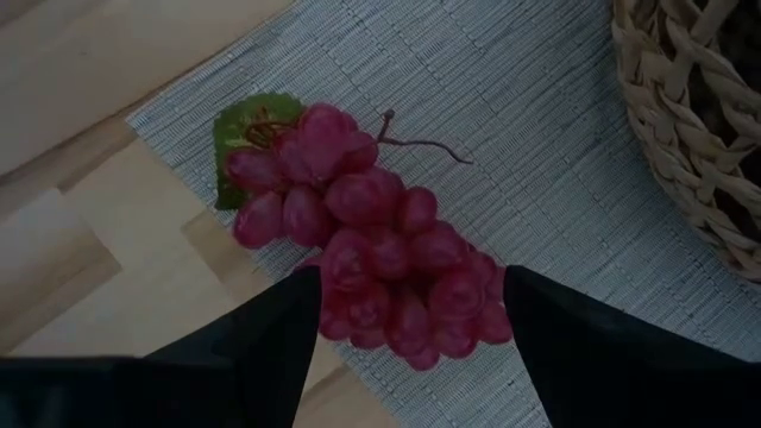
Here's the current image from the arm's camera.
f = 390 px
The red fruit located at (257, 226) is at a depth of 5 inches.
